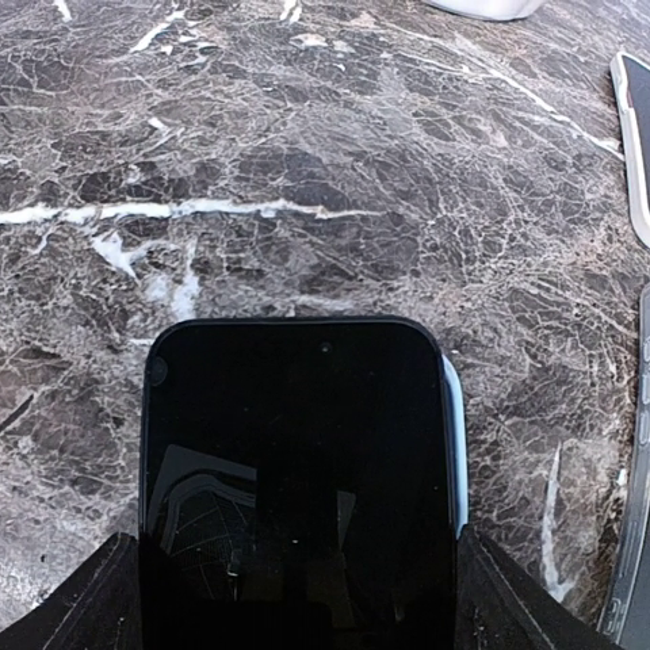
the phone case at pixel column 643, row 224 L/R of the jaws: right
the phone case at pixel column 643, row 224 vertical misalignment, end effector frame (mm): 59 up
the phone case at pixel column 643, row 224 ahead of fingertips along the gripper's axis (mm): 98
